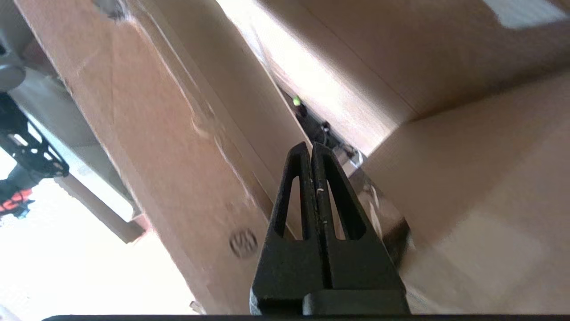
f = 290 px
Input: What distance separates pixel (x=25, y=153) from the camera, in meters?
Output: Approximately 0.972 meters
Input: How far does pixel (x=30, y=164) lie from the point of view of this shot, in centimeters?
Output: Approximately 96.5 centimeters
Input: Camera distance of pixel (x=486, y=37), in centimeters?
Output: Approximately 19.3 centimeters
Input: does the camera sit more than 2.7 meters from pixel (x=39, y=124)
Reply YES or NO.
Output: NO
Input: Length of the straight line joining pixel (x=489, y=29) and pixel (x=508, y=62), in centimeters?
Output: Approximately 2.9 centimeters
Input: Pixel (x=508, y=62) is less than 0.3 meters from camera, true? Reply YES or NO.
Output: YES
